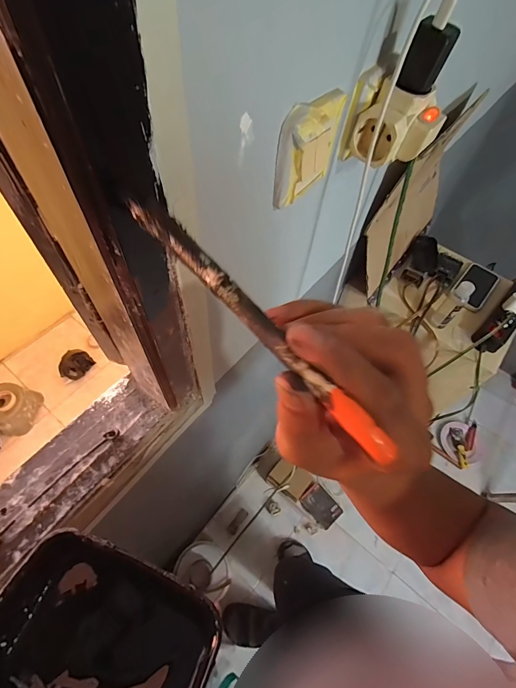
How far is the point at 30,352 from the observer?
5.475ft

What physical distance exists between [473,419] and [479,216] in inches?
37.91

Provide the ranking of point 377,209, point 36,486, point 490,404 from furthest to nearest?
point 490,404 > point 377,209 > point 36,486

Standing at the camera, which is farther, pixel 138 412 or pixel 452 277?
pixel 452 277

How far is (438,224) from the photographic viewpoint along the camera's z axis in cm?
175.4

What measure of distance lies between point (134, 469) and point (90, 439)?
6.8 cm

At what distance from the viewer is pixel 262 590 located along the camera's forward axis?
4.216 feet

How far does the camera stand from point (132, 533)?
119.9 centimetres

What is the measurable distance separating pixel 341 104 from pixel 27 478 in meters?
0.52

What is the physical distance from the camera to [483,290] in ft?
2.62

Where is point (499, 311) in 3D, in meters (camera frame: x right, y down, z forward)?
(0.524, -0.071, 0.740)

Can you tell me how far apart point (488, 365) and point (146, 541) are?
1210 millimetres

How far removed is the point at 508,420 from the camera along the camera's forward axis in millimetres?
1731

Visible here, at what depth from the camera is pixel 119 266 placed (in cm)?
22.5

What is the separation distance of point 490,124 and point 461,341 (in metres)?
1.14

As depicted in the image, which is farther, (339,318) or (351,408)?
(339,318)

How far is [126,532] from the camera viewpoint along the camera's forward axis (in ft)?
3.88

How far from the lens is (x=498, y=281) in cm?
81.6

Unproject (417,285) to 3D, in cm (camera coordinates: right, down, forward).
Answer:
(37.9, -13.8, 81.2)

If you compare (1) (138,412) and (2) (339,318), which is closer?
(2) (339,318)

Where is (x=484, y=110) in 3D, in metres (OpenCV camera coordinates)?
(0.899, -0.927, 1.353)

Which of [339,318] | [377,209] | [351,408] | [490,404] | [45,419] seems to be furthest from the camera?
[490,404]

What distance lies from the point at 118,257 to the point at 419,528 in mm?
351
